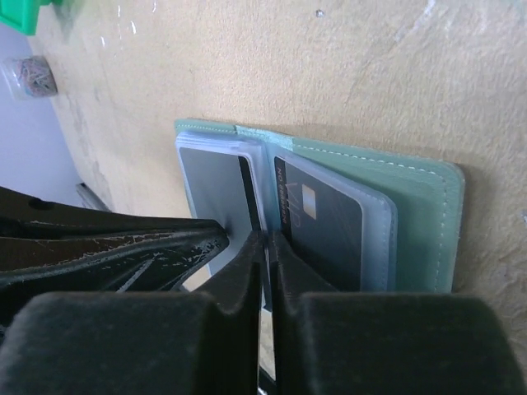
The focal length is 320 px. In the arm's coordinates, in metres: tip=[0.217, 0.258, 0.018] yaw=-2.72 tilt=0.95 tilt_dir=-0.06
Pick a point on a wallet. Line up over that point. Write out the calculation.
Wallet: pixel (425, 188)
Spot straight below the gripper: (281, 229)
Error right in the picture ~ 0.064 m
Error up in the picture ~ 0.048 m
Picture right, in the arm's axes = (cos(yaw), sin(yaw)) = (cos(-2.72), sin(-2.72)) = (-0.912, -0.409)
Picture up, in the arm's axes = (-sin(yaw), cos(yaw)) = (0.409, -0.912)
Move = error right * picture right + error up * picture up = 0.064 * (-0.912, -0.409) + 0.048 * (0.409, -0.912) = (-0.039, -0.070) m
New position = tip + move = (0.217, 0.258) + (-0.039, -0.070) = (0.178, 0.188) m
Distance to move = sqrt((-0.039)**2 + (-0.070)**2) = 0.080 m
Already lined up (within 0.02 m)? 0.080 >= 0.02, so no
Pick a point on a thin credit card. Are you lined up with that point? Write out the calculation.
Thin credit card: pixel (321, 220)
Spot straight below the gripper: (281, 229)
Error right in the picture ~ 0.035 m
Error up in the picture ~ 0.027 m
Picture right, in the arm's axes = (cos(yaw), sin(yaw)) = (cos(-2.72), sin(-2.72)) = (-0.912, -0.409)
Picture up, in the arm's axes = (-sin(yaw), cos(yaw)) = (0.409, -0.912)
Move = error right * picture right + error up * picture up = 0.035 * (-0.912, -0.409) + 0.027 * (0.409, -0.912) = (-0.021, -0.039) m
New position = tip + move = (0.217, 0.258) + (-0.021, -0.039) = (0.196, 0.219) m
Distance to move = sqrt((-0.021)**2 + (-0.039)**2) = 0.044 m
Lined up (within 0.02 m)? 0.044 >= 0.02, so no
